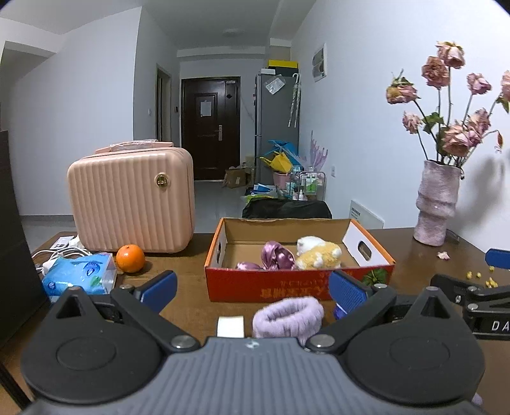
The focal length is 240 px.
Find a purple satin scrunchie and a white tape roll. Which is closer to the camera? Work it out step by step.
Purple satin scrunchie: at (276, 255), depth ≈ 42.3 cm
White tape roll: at (229, 325), depth ≈ 25.7 cm
Compare the depths: 25.7 < 42.3
Closer: white tape roll
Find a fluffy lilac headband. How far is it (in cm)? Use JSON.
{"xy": [288, 315], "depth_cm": 29.8}
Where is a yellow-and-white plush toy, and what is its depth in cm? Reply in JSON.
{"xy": [318, 255], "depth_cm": 42.8}
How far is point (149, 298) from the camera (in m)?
0.103
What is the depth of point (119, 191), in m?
0.449
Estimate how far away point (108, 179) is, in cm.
43.8
